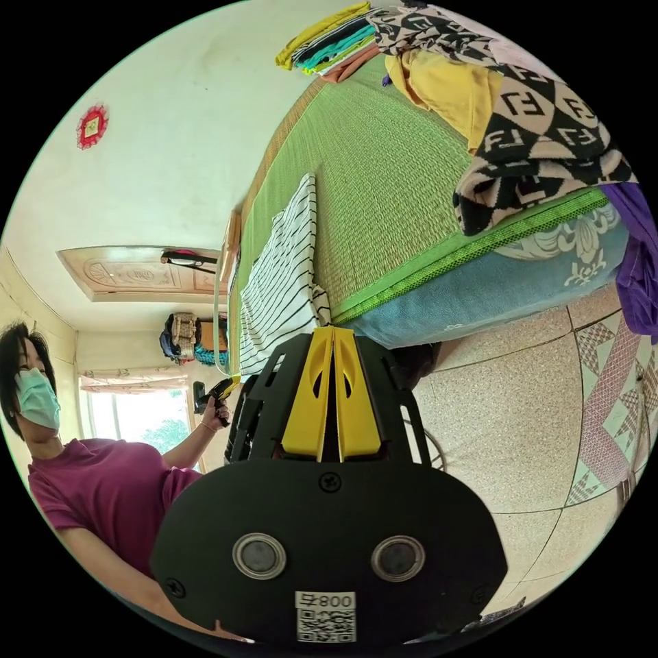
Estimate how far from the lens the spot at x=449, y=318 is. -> 17.4cm
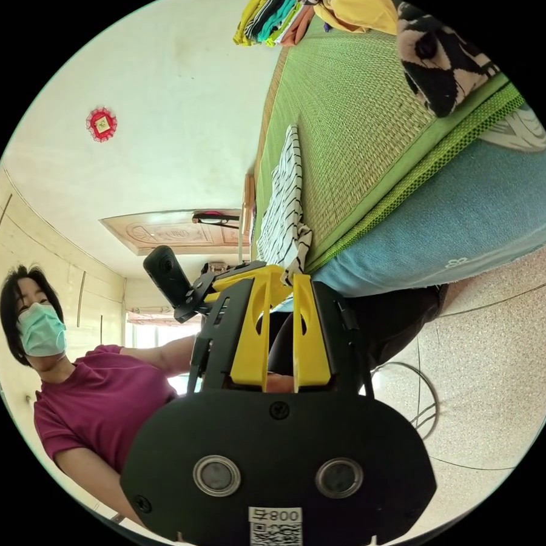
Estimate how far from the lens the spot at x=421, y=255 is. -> 10.6cm
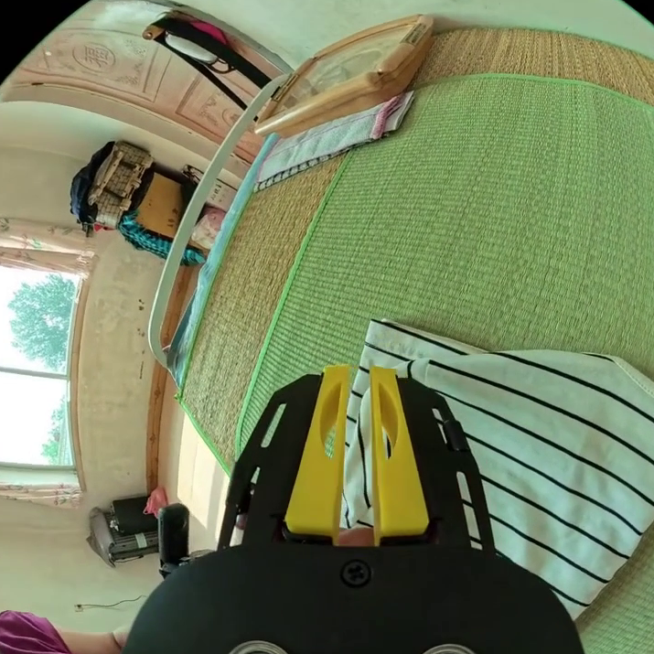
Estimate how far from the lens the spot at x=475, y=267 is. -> 22.7cm
